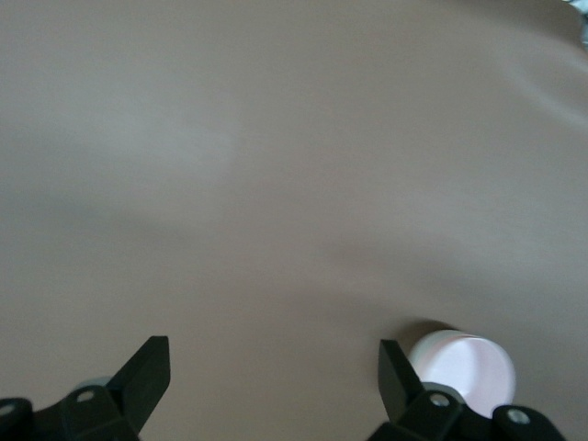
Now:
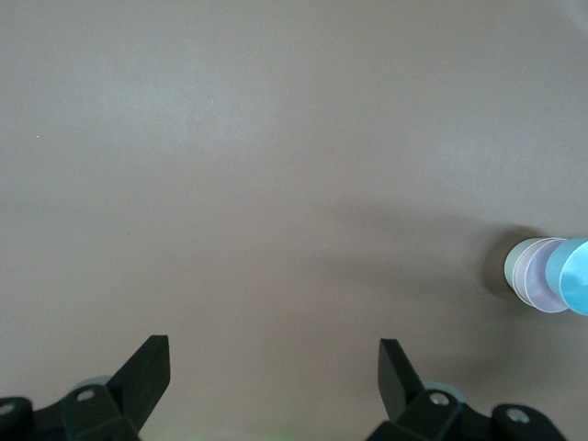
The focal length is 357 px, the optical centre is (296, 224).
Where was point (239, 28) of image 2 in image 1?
[108, 30]
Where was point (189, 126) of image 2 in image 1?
[35, 137]
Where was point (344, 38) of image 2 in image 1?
[234, 55]
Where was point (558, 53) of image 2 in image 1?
[490, 105]
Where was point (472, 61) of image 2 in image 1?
[387, 100]
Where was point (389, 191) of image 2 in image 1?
[273, 246]
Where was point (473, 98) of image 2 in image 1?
[386, 145]
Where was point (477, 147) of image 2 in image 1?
[387, 204]
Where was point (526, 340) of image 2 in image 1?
out of view
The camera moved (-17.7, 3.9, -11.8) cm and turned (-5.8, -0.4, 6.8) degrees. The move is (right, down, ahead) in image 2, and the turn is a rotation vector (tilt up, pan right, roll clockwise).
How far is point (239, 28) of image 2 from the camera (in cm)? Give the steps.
In image 1: (108, 30)
Lens distortion: small
Corrected for the turn = (108, 30) rotated by (5.8, 0.4, -6.8) degrees = (75, 7)
Disparity in x = 75 - 239 = -164 px
Pixels from centre = 75 - 296 = -221 px
Depth = (focal length * move right - pixels from centre * move ahead) / disparity = (357 * (-17.7) - (-221) * (-11.8)) / (-164) = (-6318.9 - 2607.8) / (-164) = -8926.7 / (-164) = 54.4 cm
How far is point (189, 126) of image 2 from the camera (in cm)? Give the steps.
In image 1: (35, 137)
Lens distortion: small
Corrected for the turn = (35, 137) rotated by (5.8, 0.4, -6.8) degrees = (21, 131)
Disparity in x = 21 - 189 = -168 px
Pixels from centre = 21 - 296 = -275 px
Depth = (focal length * move right - pixels from centre * move ahead) / disparity = (357 * (-17.7) - (-275) * (-11.8)) / (-168) = (-6318.9 - 3245) / (-168) = -9563.9 / (-168) = 56.9 cm
